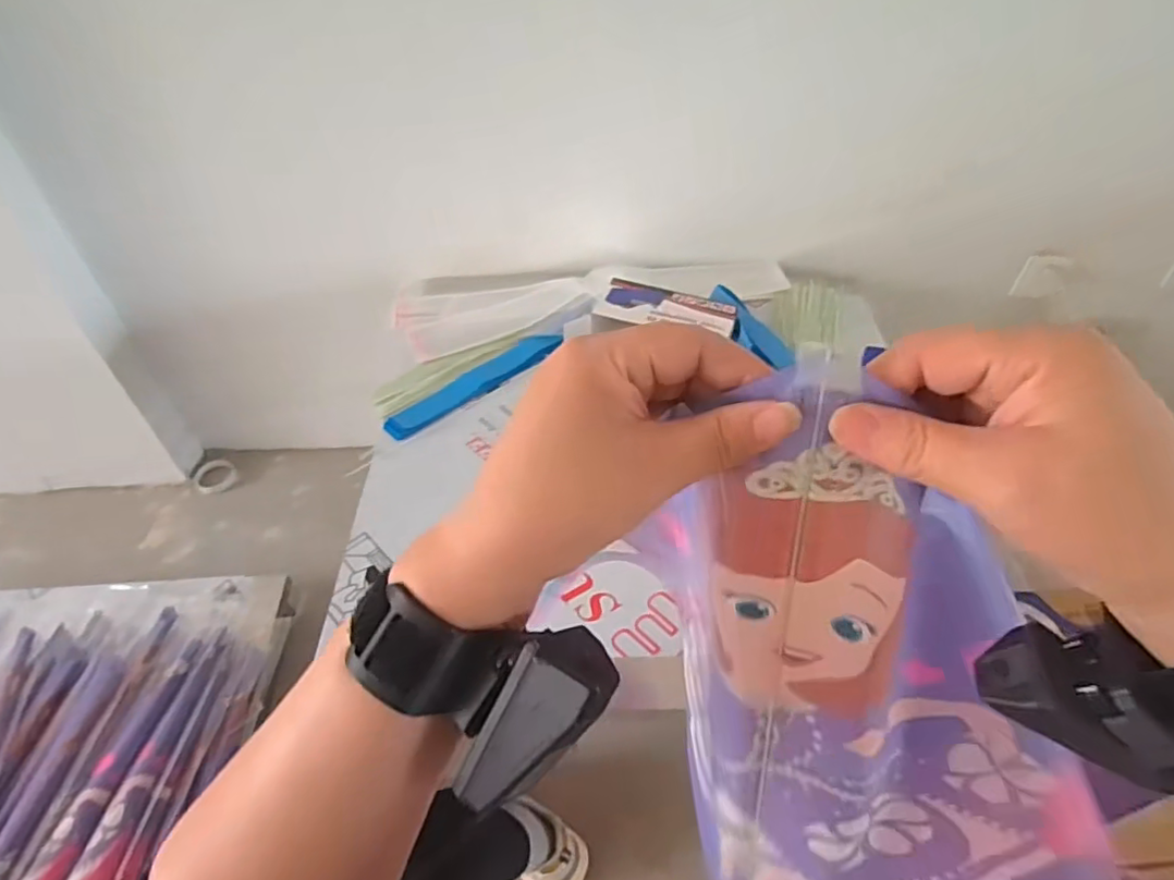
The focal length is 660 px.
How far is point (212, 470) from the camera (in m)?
1.453
